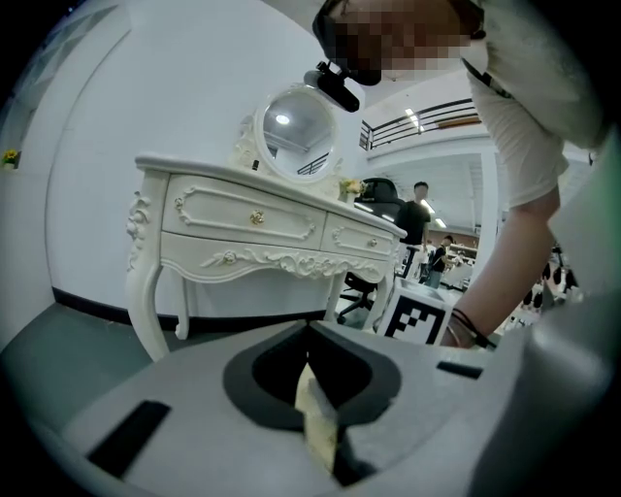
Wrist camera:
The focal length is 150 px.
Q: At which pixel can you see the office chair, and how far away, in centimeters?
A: (359, 286), 114.5 cm
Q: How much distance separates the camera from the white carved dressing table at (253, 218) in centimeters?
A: Close to 29.0 cm.
